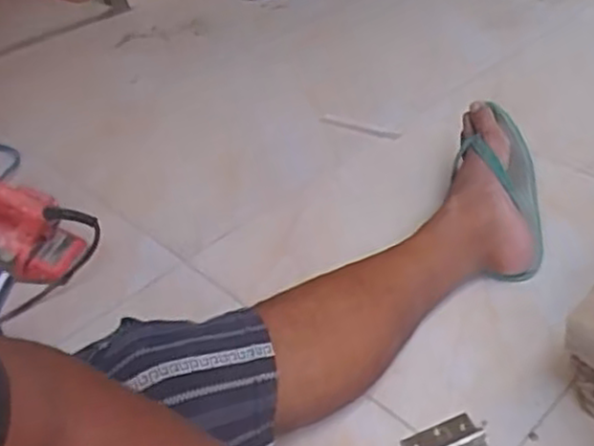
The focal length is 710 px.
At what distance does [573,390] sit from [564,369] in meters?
0.031

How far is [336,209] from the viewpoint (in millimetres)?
1029

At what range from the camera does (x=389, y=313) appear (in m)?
0.740

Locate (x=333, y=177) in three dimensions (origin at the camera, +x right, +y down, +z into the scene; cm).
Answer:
(5.6, -7.0, 108.3)

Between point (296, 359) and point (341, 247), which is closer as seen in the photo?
point (296, 359)

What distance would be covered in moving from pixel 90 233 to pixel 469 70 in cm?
74.0

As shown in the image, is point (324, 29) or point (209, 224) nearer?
point (209, 224)

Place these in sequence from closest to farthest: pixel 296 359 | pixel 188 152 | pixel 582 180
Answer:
pixel 296 359, pixel 582 180, pixel 188 152

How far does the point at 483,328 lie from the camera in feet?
2.666

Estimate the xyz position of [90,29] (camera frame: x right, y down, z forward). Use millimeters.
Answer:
(-544, -515, 1895)

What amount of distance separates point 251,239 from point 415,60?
558 mm

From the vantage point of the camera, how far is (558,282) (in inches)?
33.26

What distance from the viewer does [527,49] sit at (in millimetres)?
1323

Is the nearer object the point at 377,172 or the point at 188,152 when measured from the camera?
the point at 377,172

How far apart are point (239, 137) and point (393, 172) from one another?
323 millimetres

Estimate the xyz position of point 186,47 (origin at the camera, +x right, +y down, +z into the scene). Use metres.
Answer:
(-0.256, -0.409, 1.645)

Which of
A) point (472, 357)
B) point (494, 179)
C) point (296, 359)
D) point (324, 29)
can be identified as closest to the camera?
point (296, 359)

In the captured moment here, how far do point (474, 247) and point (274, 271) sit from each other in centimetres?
28.9

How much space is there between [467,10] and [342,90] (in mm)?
439

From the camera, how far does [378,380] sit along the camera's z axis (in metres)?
0.770

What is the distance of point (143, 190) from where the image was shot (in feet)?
3.975

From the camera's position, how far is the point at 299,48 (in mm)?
1535

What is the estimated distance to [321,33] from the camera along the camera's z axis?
5.262 feet
